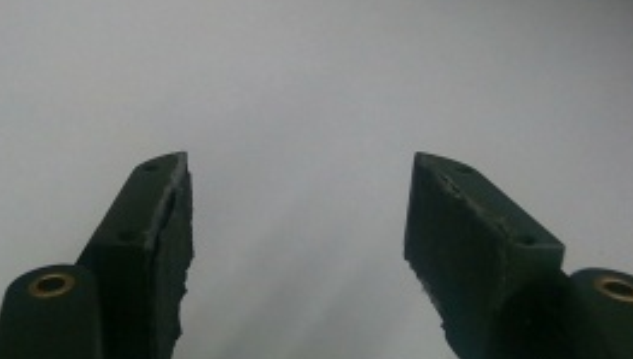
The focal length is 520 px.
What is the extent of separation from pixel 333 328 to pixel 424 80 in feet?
0.385

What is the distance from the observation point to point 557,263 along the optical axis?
0.076 metres

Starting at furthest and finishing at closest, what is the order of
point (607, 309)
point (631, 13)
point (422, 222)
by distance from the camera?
point (631, 13) → point (422, 222) → point (607, 309)

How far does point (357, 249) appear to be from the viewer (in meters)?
0.187

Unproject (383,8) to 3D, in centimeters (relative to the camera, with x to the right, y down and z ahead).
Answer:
(3.1, -8.2, 25.3)

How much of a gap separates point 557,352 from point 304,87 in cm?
16.4

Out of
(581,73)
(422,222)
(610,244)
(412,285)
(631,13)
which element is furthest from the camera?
(631,13)

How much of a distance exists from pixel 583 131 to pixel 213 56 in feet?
0.522

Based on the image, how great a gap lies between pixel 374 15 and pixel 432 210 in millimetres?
174

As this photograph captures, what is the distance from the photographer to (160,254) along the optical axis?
7.6 centimetres

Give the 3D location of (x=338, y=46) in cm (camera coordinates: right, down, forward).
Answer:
(0.9, -6.0, 23.6)

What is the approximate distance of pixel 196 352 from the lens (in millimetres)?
160

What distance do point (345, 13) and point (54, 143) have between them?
0.143 meters

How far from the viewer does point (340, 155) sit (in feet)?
0.675

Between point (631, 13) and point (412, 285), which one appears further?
point (631, 13)

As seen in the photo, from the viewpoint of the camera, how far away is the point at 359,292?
0.179 m

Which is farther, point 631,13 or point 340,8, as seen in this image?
point 631,13

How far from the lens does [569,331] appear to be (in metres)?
0.070

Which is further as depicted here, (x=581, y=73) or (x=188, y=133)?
(x=581, y=73)

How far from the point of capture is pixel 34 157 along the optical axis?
0.184m

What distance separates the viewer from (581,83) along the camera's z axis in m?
0.246

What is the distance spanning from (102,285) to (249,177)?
0.407 ft

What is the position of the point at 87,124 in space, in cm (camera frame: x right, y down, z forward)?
(-9.0, -2.2, 19.5)
